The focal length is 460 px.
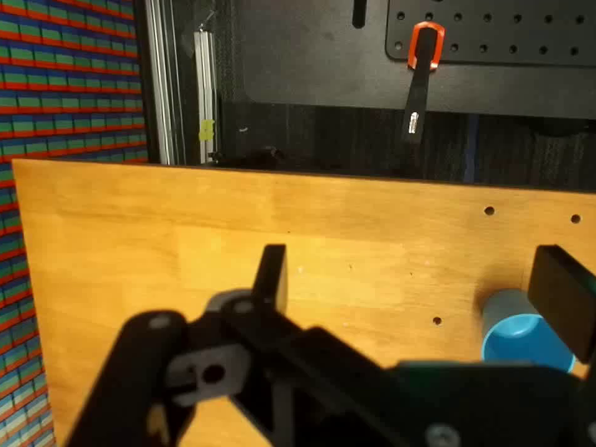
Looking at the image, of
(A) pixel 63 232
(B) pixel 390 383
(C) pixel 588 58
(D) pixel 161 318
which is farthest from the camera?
(A) pixel 63 232

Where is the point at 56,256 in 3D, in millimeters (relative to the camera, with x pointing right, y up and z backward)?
(-319, -44, -630)

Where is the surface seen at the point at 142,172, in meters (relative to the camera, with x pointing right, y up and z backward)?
(-0.184, 0.060, -0.559)

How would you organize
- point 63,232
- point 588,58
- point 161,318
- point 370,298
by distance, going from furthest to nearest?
point 63,232 → point 370,298 → point 588,58 → point 161,318

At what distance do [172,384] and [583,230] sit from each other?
45.8 centimetres

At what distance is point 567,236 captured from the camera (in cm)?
43.9

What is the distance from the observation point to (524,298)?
1.457ft

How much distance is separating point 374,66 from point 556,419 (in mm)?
460

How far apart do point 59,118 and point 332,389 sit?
1002 millimetres

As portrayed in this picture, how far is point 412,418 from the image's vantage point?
71 millimetres

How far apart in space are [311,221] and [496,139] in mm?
845

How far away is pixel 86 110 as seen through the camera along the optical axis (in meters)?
1.007

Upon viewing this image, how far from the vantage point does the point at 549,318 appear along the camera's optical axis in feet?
0.473

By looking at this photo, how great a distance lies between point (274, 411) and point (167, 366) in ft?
0.081

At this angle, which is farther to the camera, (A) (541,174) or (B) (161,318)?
(A) (541,174)

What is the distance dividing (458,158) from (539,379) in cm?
119.1

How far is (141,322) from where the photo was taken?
0.349 feet

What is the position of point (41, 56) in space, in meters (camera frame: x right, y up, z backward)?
(-0.472, 0.308, -0.881)

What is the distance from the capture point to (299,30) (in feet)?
1.663

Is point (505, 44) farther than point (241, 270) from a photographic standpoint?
No

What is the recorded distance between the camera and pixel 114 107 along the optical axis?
1.094 metres

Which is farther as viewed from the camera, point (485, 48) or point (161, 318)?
point (485, 48)

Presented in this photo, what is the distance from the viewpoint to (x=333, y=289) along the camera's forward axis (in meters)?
0.528
